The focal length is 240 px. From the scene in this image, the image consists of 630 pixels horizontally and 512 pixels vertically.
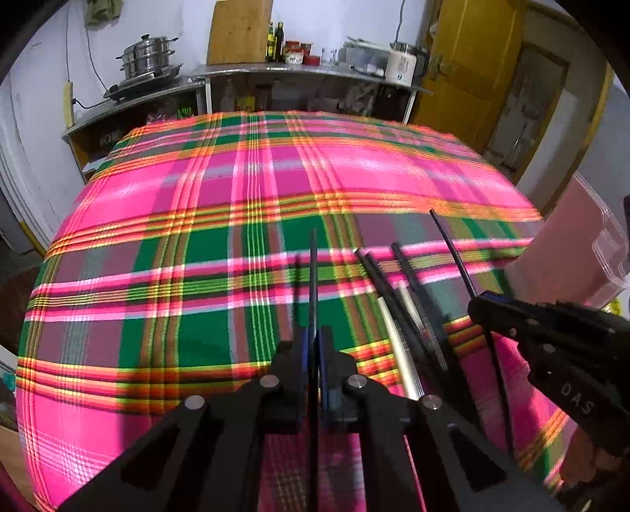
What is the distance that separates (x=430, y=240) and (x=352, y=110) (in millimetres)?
1396

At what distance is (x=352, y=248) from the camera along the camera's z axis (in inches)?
7.38

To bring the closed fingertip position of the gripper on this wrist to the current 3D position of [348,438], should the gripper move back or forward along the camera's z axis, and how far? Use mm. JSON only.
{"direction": "back", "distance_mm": 20}

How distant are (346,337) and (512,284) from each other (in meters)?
0.200

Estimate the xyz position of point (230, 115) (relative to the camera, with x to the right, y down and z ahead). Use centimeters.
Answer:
(-14.4, -27.7, 35.1)

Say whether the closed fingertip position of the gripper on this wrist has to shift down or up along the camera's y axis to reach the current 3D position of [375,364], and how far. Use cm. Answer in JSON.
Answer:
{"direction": "down", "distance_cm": 2.3}

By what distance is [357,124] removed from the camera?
37.1 cm

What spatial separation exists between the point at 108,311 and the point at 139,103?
1.015 meters

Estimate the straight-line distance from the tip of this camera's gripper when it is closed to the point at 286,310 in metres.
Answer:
0.029

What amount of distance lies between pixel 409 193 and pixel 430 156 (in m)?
0.171

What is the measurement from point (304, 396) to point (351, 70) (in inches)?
54.21

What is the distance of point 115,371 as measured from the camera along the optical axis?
10.9 cm

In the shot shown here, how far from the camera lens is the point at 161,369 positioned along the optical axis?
0.118 m

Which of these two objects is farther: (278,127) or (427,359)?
(278,127)

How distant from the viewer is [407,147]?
34.4cm

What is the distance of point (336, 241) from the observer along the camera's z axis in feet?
0.621

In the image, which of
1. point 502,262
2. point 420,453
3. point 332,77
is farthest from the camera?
point 332,77

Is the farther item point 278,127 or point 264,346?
point 278,127

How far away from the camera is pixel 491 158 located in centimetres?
240.1

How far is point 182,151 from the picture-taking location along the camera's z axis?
0.876 feet

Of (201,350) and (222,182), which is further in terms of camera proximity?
(222,182)

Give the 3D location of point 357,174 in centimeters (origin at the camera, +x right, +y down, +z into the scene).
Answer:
(5.1, -10.6, 24.8)

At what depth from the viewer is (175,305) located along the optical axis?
14.5 centimetres

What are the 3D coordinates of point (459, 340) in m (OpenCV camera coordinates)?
(0.111, 0.052, 0.151)

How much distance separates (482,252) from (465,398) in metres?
0.157

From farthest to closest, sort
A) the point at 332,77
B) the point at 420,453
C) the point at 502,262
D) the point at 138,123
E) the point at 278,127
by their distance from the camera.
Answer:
the point at 332,77
the point at 138,123
the point at 278,127
the point at 502,262
the point at 420,453

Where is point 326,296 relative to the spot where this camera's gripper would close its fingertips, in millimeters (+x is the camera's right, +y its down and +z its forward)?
(11, -18, 33)
